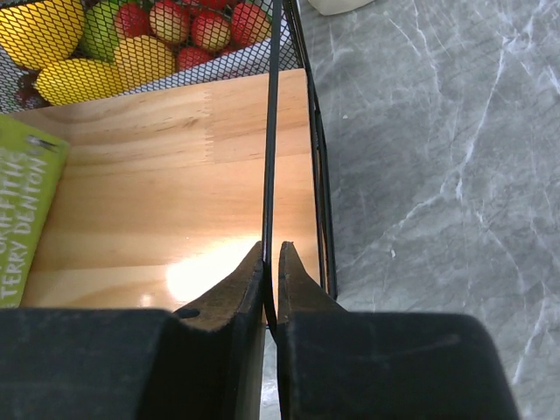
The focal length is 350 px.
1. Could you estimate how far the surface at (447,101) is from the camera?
0.355 m, roughly.
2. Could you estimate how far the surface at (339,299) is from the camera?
0.348 m, roughly.
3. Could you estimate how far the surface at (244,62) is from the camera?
0.282 m, roughly.
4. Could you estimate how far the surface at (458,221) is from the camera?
0.338 m, roughly.
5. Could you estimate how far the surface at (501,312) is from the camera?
0.322 m, roughly.
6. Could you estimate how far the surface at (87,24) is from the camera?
0.341 m, roughly.
